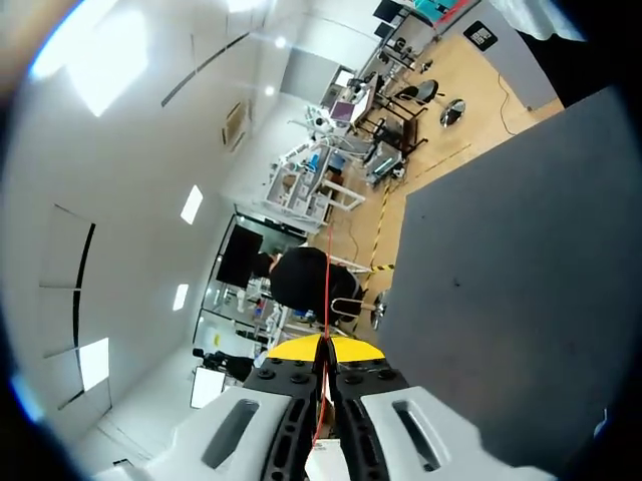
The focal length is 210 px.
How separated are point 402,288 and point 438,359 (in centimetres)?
19.4

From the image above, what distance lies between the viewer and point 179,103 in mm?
1474

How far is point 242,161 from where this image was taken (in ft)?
14.709

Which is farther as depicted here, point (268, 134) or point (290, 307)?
point (268, 134)

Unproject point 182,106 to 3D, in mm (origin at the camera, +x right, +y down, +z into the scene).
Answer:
(-1608, -1542, 1559)

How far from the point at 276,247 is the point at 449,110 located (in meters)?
5.191

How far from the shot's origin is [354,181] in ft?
12.426

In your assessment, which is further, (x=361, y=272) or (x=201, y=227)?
(x=201, y=227)

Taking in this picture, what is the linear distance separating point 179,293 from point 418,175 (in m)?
4.767

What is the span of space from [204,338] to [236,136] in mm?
5271

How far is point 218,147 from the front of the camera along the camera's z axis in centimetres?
316.8

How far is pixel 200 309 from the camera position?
16.324 ft

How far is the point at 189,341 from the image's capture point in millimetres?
4692

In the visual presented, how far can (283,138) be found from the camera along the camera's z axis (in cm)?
474.5

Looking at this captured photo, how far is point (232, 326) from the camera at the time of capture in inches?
203.24

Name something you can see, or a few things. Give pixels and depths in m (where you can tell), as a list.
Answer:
- table (503, 252): 0.239 m
- tape (327, 281)

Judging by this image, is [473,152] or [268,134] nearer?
[473,152]

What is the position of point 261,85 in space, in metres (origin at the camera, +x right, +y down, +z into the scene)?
(-1.343, -3.293, 3.301)
